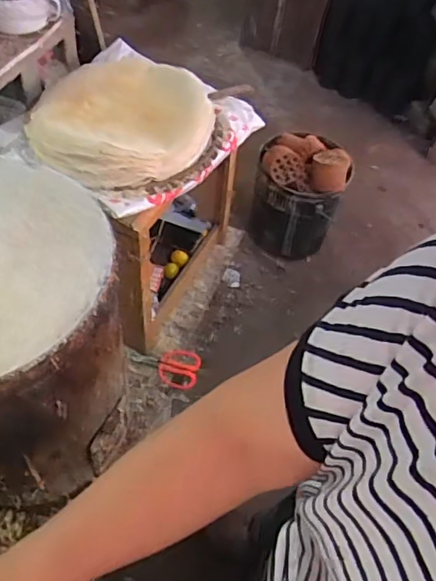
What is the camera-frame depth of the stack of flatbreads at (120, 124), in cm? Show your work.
Opposite edges: (24, 126), (214, 126)
Physical size across the line of sight ~ 41.0 cm
Size in the image = 214 - 24 = 190 px
Focal length ~ 530 px
Distance from the camera = focal length * physical size / size in the image = 530 * 41.0 / 190 = 114.4 cm
